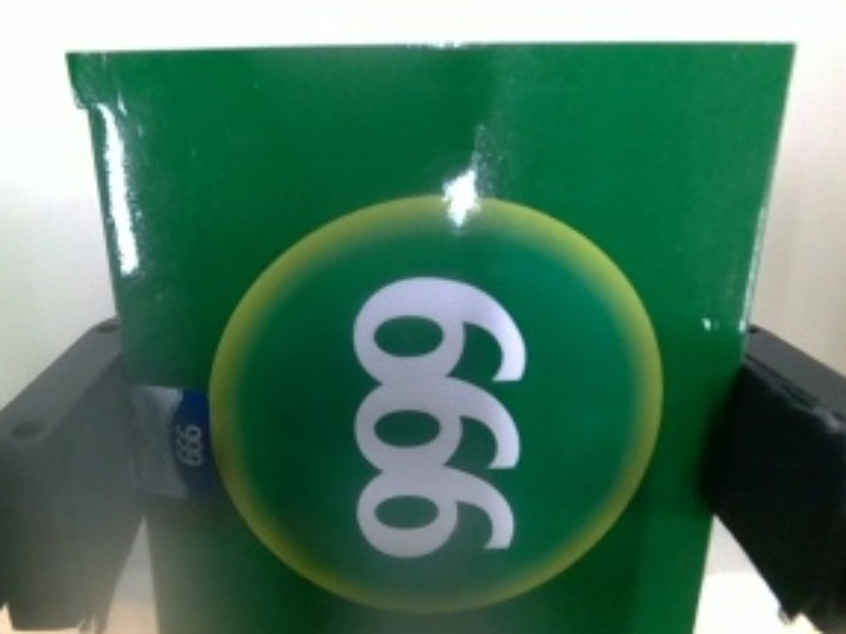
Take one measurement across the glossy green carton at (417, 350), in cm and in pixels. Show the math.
Actual span ~ 7.5 cm
Opposite edges: (125, 350), (741, 350)
Span in pixels = 741 - 125 = 616 px
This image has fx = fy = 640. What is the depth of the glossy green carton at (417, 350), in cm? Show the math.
Depth = focal length * actual span / span in pixels = 640 * 7.5 / 616 = 7.8 cm
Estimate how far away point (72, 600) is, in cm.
7.0
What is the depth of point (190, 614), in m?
0.09
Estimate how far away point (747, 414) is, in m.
0.08
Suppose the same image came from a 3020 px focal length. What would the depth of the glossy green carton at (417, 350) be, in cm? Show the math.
Depth = focal length * actual span / span in pixels = 3020 * 7.5 / 616 = 36.8 cm
